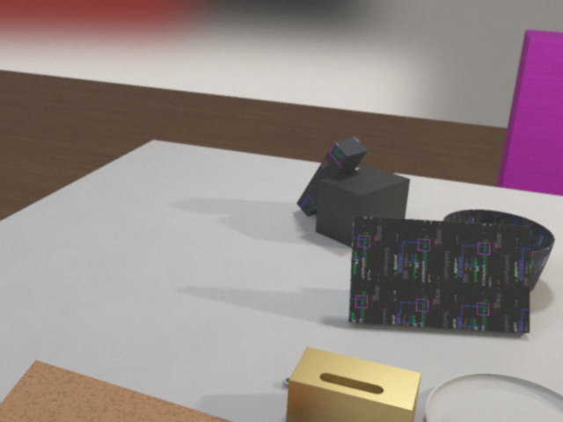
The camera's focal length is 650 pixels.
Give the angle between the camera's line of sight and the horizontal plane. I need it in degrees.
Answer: 22
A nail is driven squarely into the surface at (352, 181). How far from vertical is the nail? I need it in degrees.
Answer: 0
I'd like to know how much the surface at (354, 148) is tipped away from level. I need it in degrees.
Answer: 30
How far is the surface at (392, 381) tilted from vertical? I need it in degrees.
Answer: 90
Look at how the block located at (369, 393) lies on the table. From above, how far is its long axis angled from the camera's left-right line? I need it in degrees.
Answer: 19
